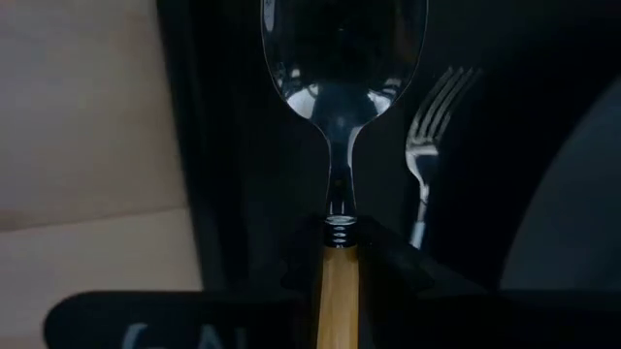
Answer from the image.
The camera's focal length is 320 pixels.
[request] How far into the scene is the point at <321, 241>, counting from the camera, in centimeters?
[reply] 8.2 cm
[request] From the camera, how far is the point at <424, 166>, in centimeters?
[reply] 16.6 cm
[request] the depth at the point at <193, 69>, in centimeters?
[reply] 11.4 cm
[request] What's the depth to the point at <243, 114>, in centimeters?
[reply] 12.6 cm
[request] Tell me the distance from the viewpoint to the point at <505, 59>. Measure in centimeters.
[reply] 15.9 cm
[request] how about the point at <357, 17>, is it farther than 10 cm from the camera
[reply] No
